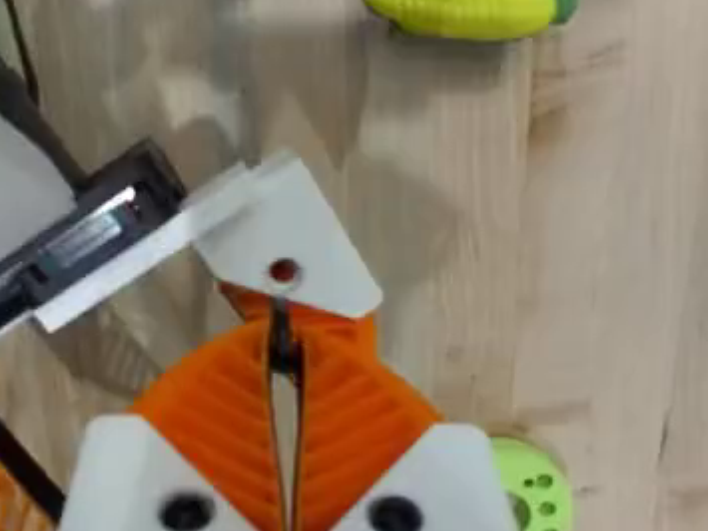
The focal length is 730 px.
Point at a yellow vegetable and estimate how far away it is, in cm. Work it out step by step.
Location: (489, 6)
Edges: (369, 6), (575, 6)
Size in pixels = 575 - 369 = 206 px
Physical size ≈ 9.3 cm
Depth = focal length · physical size / size in pixels = 730 · 9.3 / 206 = 33.0 cm
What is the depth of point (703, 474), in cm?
44.3
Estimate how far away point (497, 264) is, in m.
0.400
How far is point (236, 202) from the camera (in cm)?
20.1
